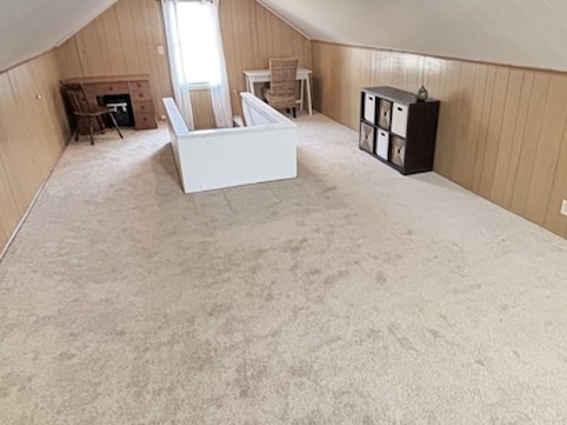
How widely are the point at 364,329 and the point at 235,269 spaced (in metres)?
0.98

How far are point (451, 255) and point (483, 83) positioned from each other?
1.66m

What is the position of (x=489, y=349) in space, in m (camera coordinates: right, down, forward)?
(0.99, 0.67, 2.06)

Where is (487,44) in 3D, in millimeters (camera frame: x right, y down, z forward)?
(1554, -1272, 3322)

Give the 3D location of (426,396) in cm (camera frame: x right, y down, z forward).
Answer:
(61, 79, 182)

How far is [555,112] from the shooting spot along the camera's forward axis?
3.02 m

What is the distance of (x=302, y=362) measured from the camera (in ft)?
6.67

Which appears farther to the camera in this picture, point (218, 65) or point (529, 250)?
point (218, 65)

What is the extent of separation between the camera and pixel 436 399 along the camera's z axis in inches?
70.9

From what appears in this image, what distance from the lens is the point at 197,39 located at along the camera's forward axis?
22.9 feet

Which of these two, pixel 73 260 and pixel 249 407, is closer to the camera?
pixel 249 407

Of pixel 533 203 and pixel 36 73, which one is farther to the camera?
pixel 36 73

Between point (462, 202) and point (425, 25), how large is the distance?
5.08 feet

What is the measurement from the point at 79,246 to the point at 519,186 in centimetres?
343

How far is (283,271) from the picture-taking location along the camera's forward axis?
9.16 feet

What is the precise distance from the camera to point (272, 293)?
257 centimetres

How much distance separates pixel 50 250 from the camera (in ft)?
10.4

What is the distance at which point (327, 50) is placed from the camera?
6.92m

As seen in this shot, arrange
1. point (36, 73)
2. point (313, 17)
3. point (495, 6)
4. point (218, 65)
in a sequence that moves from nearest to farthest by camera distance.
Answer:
point (495, 6), point (36, 73), point (313, 17), point (218, 65)

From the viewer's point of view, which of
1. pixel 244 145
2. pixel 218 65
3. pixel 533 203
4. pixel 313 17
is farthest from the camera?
pixel 218 65

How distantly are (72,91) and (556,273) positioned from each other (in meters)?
5.97

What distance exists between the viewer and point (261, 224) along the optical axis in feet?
11.4

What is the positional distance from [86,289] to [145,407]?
3.69ft
